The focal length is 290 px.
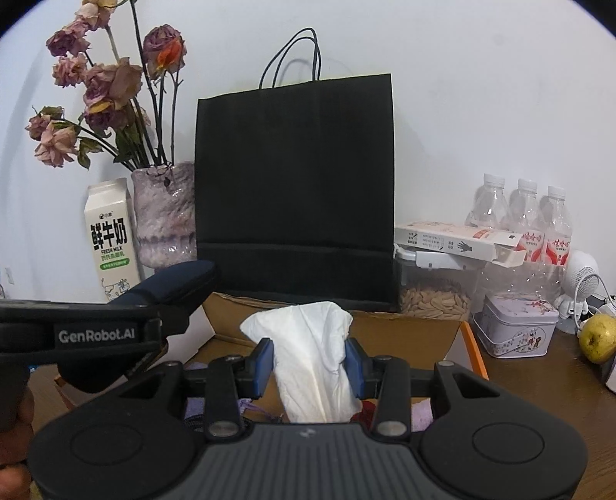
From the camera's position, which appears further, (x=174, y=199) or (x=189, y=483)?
(x=174, y=199)

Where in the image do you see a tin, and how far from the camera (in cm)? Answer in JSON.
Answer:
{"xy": [516, 327], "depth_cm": 27.8}

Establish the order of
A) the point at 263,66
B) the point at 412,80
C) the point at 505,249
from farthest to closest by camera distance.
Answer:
the point at 263,66
the point at 412,80
the point at 505,249

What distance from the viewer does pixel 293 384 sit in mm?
122

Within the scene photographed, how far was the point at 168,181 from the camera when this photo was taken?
331mm

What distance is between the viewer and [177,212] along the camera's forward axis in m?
0.356

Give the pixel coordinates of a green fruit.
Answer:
(598,339)

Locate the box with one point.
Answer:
(419, 415)

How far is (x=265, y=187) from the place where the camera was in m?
0.321

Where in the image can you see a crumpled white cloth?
(308, 346)

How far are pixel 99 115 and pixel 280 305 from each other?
13.07 inches

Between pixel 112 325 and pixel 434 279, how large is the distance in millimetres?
323

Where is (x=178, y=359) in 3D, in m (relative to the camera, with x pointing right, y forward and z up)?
(-0.154, 0.303, -0.097)

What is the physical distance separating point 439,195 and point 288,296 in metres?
0.264

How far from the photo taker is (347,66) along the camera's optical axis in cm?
34.2

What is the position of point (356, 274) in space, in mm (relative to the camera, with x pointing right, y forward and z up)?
(54, 324, 3)

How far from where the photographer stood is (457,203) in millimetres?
378

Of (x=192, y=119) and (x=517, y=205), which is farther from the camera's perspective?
(x=192, y=119)

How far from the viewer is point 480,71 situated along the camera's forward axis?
0.291 metres

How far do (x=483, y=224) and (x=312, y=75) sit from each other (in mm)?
332

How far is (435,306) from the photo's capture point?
0.326 meters
